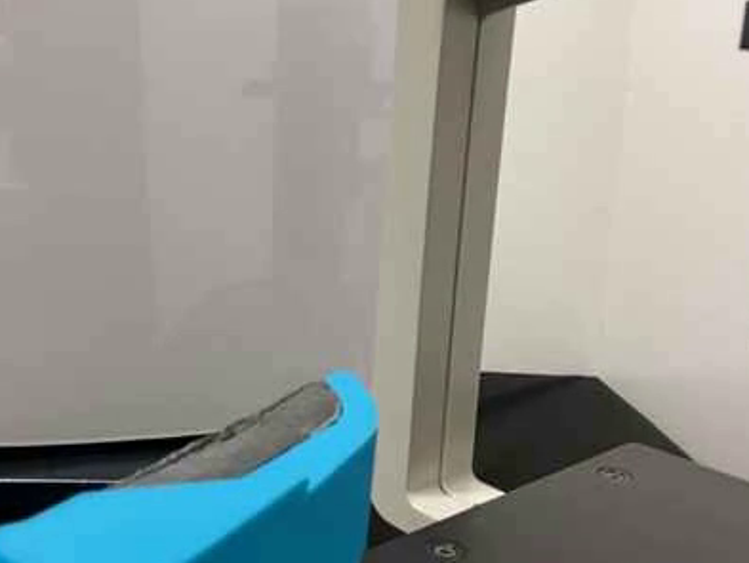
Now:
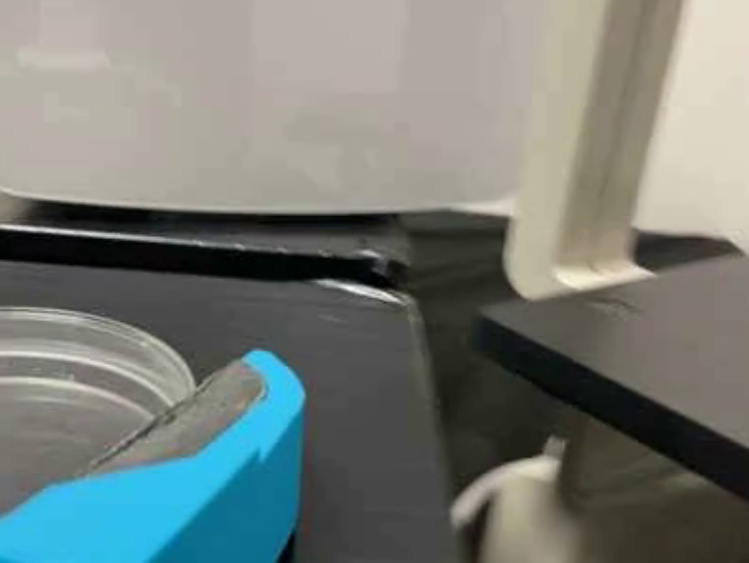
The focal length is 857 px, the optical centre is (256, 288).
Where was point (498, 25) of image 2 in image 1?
[344, 267]
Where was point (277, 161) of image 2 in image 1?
[159, 398]
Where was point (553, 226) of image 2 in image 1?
[403, 457]
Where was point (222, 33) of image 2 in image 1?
[99, 292]
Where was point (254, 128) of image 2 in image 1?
[136, 371]
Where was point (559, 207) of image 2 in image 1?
[406, 440]
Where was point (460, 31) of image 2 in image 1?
[312, 274]
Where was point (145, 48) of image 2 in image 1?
[29, 311]
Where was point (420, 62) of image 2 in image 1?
[280, 301]
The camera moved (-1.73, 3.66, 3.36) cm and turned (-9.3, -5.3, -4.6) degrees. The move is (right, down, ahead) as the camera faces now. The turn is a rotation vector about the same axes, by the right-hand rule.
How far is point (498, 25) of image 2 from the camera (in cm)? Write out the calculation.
In image 1: (344, 267)
Lens distortion: small
Corrected for the turn = (344, 267) rotated by (9.3, 5.3, 4.6) degrees = (435, 135)
Disparity in y = 135 - 25 = 110 px
Pixels from centre = 135 - 288 = -153 px
Depth = (focal length * move down - pixels from centre * move ahead) / disparity = (857 * 3.66 - (-153) * 3.36) / 110 = (3136.62 - (-514.08)) / 110 = 3650.7 / 110 = 33.2 cm
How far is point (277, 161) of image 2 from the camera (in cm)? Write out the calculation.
In image 1: (159, 398)
Lens distortion: small
Corrected for the turn = (159, 398) rotated by (9.3, 5.3, 4.6) degrees = (236, 253)
Disparity in y = 253 - 161 = 92 px
Pixels from centre = 253 - 288 = -35 px
Depth = (focal length * move down - pixels from centre * move ahead) / disparity = (857 * 3.66 - (-35) * 3.36) / 92 = (3136.62 - (-117.6)) / 92 = 3254.22 / 92 = 35.4 cm
